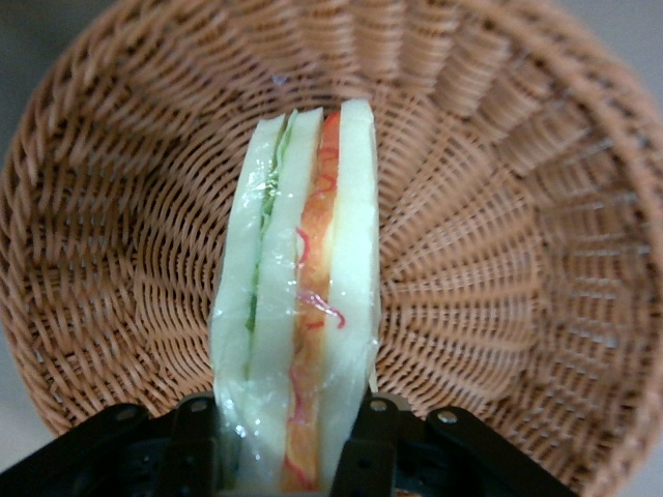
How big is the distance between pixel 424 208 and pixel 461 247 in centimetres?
2.6

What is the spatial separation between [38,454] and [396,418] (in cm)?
9.2

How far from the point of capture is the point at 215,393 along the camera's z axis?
113 millimetres

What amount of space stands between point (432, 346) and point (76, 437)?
0.510ft

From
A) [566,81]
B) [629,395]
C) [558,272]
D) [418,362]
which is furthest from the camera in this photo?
[418,362]

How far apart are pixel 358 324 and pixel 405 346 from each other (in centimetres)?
9.5

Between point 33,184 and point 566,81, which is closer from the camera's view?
point 566,81

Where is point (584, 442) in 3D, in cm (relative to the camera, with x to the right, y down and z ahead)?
(11.0, 8.3, 17.5)

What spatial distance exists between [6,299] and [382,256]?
173 millimetres

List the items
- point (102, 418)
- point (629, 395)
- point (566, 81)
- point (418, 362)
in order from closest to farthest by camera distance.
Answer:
1. point (102, 418)
2. point (566, 81)
3. point (629, 395)
4. point (418, 362)

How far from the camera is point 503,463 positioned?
0.096 meters

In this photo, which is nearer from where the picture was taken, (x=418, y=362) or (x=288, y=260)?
(x=288, y=260)

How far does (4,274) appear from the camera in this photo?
0.582 feet

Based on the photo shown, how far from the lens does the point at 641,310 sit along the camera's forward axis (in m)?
0.156

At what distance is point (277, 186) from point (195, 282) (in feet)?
0.342

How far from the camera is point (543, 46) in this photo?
13.1 centimetres

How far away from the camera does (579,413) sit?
0.179 meters

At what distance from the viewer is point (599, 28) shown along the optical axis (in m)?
0.177

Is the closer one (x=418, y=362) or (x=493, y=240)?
(x=493, y=240)

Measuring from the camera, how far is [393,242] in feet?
0.626

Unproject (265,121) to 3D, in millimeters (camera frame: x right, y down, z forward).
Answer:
(-27, -52, 157)

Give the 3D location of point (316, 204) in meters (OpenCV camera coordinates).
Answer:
(-0.006, -0.016, 0.133)

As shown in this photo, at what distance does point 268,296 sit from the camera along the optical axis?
0.121 meters
